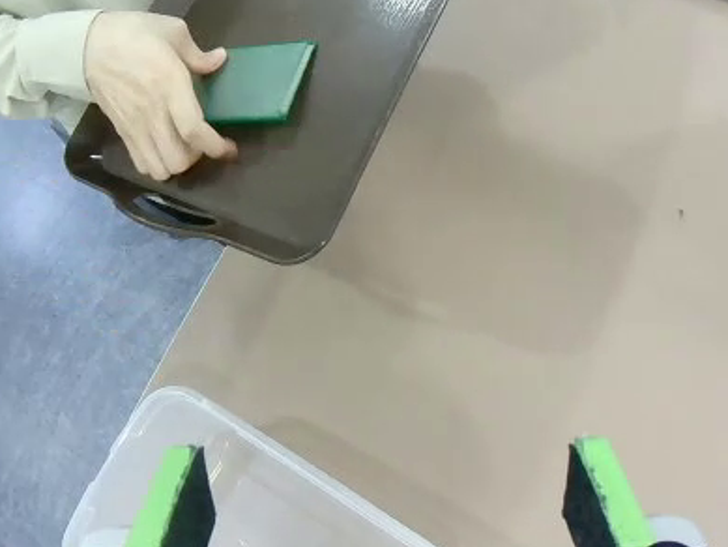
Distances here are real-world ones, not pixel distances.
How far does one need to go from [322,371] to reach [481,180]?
24.0cm

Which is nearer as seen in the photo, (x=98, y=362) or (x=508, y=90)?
(x=508, y=90)

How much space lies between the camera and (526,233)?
2.045 ft

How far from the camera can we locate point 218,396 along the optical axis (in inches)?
25.10

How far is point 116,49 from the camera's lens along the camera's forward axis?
17.95 inches

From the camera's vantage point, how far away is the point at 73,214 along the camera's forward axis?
1851mm

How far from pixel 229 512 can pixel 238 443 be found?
0.066 m

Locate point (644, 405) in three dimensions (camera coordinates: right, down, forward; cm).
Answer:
(24.2, 11.6, 54.4)

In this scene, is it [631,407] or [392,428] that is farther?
[392,428]

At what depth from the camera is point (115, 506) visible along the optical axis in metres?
0.551

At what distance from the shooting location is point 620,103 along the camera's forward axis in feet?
2.121

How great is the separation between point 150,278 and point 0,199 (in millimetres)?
703

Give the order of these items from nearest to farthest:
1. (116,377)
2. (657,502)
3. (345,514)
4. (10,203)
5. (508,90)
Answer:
(657,502) < (345,514) < (508,90) < (116,377) < (10,203)

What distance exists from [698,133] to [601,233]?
155 mm

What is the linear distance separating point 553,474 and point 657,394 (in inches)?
4.54

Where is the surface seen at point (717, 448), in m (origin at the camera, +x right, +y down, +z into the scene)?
(0.303, 0.154, 0.516)

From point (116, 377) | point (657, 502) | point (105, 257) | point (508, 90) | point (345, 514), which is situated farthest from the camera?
point (105, 257)

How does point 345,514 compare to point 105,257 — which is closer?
point 345,514

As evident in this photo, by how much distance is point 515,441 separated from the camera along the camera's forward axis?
56.1 cm

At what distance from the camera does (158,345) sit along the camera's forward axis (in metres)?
1.636

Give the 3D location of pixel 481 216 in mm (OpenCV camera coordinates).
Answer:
(113, -54, 640)

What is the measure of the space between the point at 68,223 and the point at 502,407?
1.628 metres

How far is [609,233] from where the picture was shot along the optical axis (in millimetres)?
604
